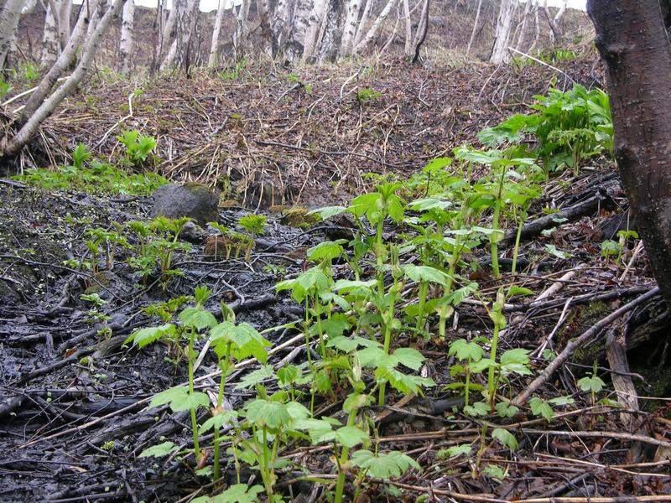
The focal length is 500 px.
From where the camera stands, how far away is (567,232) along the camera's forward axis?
137 inches

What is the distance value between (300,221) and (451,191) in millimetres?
2349

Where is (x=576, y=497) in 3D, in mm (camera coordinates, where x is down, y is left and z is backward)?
(750, -735, -1539)

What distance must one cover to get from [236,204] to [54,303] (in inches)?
110

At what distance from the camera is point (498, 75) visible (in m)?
8.59

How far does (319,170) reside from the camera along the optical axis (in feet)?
22.2

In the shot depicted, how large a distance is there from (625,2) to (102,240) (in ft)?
12.2

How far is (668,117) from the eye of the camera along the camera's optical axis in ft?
5.47

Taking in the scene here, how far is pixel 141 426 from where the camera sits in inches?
89.5

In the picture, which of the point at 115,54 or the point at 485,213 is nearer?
the point at 485,213

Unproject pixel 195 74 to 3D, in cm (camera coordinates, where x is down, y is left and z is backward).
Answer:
(-337, 267, -958)

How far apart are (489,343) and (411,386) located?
88 centimetres

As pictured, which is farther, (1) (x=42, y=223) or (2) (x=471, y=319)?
(1) (x=42, y=223)

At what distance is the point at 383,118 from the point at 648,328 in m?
6.40

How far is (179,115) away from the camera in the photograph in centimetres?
762

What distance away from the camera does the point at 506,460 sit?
171 cm

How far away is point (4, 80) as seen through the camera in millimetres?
8734

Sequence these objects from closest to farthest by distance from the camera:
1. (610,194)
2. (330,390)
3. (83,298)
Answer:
(330,390), (83,298), (610,194)

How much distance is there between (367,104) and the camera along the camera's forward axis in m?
8.30

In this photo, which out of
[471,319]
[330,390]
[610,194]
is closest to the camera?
[330,390]

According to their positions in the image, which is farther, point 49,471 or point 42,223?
point 42,223

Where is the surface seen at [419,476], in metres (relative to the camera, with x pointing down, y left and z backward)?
(0.75, -0.28, -1.69)

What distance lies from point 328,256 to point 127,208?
3.53 m
